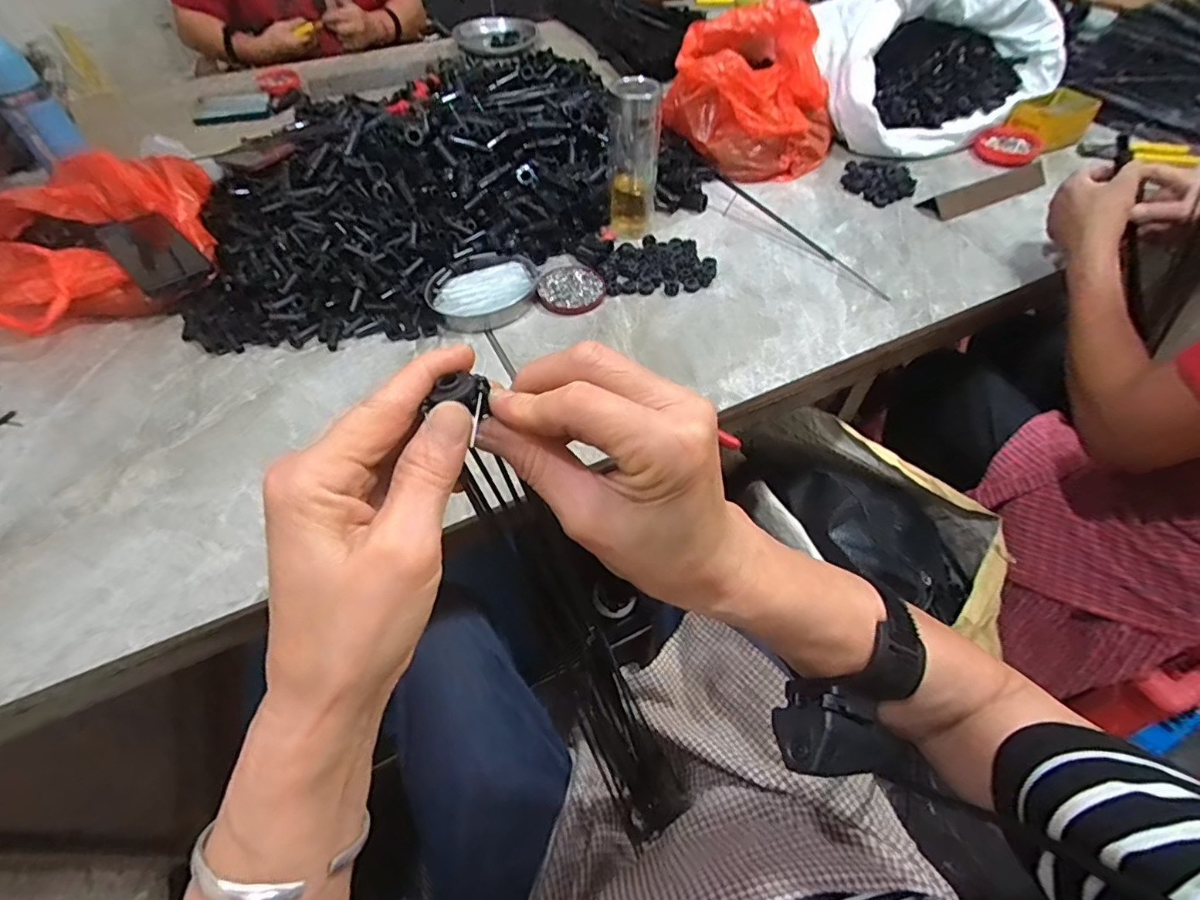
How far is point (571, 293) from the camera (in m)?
0.671
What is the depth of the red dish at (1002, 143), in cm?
86.6
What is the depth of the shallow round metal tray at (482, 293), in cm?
66.0
